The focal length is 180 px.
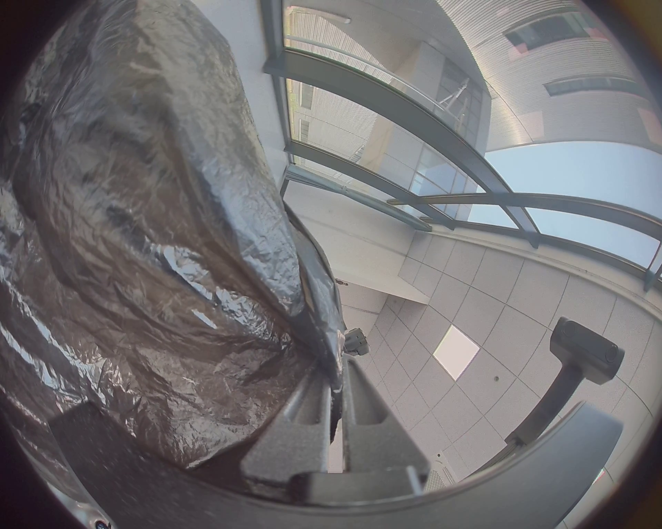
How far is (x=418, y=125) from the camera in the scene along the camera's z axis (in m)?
0.767

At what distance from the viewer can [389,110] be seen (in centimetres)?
70.4

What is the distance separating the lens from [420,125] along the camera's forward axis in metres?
0.770

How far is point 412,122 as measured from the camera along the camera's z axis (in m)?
0.755

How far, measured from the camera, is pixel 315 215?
11.426 feet

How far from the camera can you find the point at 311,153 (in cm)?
190.0
